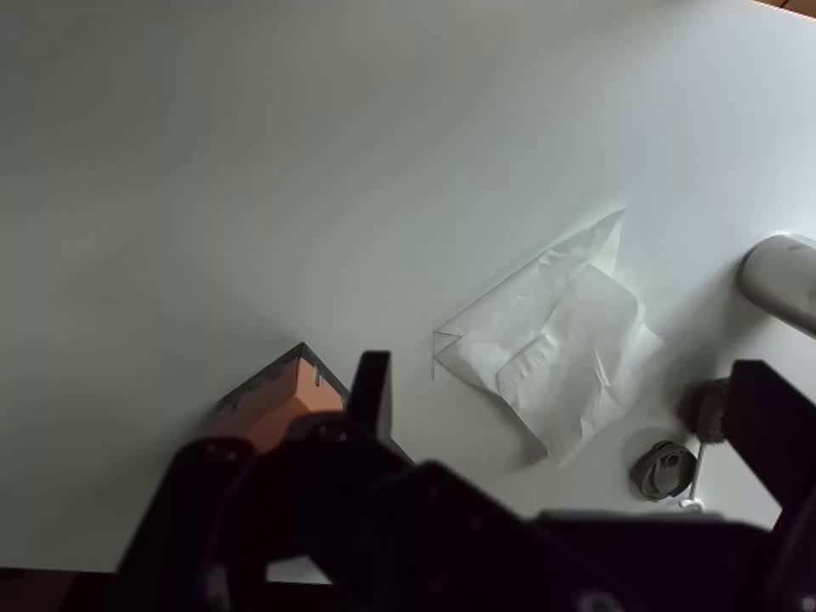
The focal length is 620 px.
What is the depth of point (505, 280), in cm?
70.6
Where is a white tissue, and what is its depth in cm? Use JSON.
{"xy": [549, 342], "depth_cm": 73.0}
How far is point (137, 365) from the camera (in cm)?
67.6
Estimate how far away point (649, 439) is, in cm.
83.0
